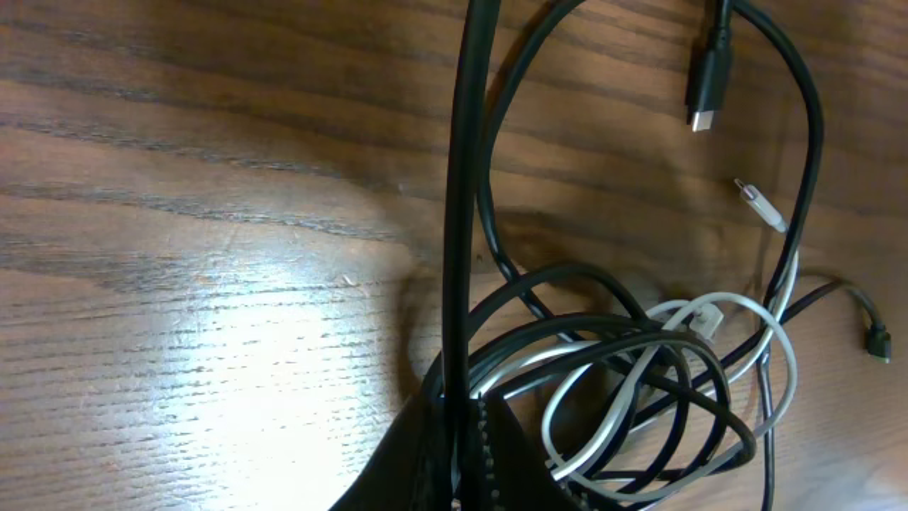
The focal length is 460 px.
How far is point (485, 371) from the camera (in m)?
0.16
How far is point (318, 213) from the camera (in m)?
0.13
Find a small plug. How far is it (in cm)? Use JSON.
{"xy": [711, 71], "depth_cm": 15.3}
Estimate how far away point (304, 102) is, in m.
0.12
